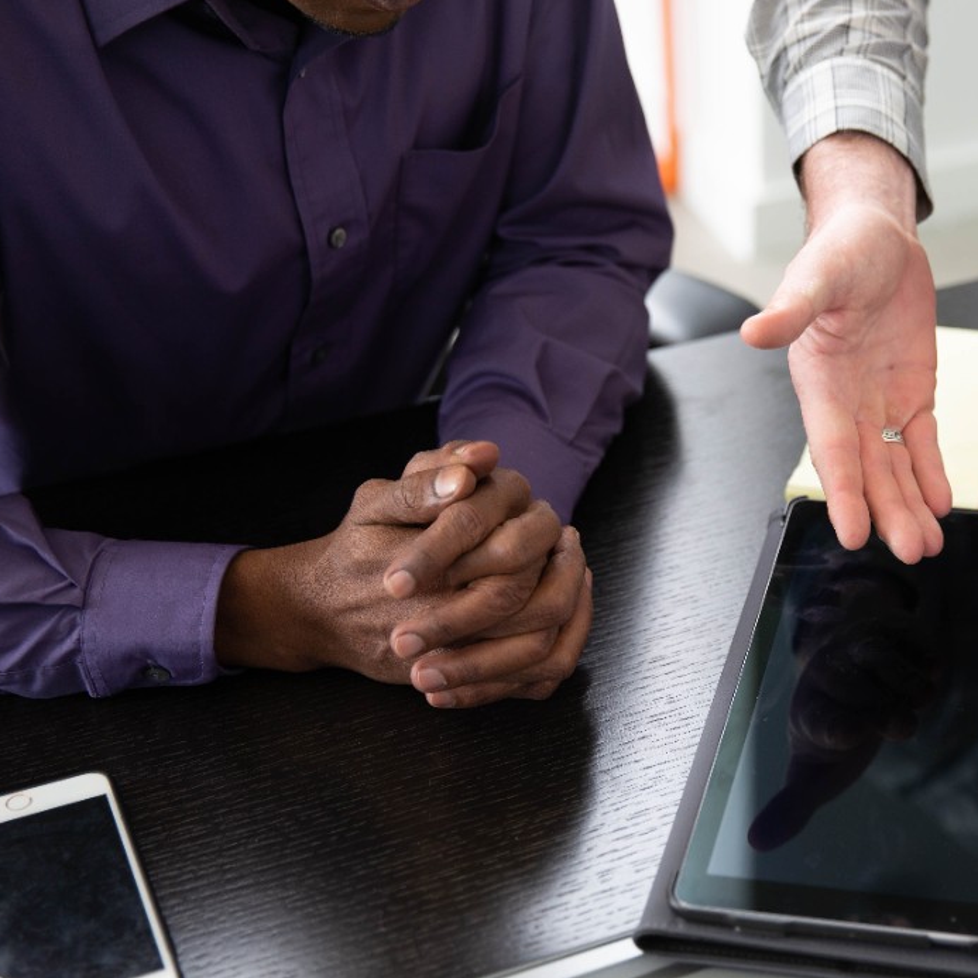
Before I do anything, I need to know how wide the shirt cuff at <153, 614> is.
Options: 2.2 centimeters | 3.9 centimeters | 7.1 centimeters
7.1 centimeters
Estimate the distance that separates the black tablet case at <889, 953> and the white smartphone at <47, 920>.
Options: 7.0 centimeters | 15.4 centimeters | 33.8 centimeters
33.8 centimeters
What's the z-distance of the white smartphone at <47, 920> from the camera?
Options: 98.9 centimeters | 57.8 centimeters
98.9 centimeters
Can you tell how far the black tablet case at <889, 953> is from the camera?
Options: 155.0 centimeters | 95.5 centimeters
95.5 centimeters
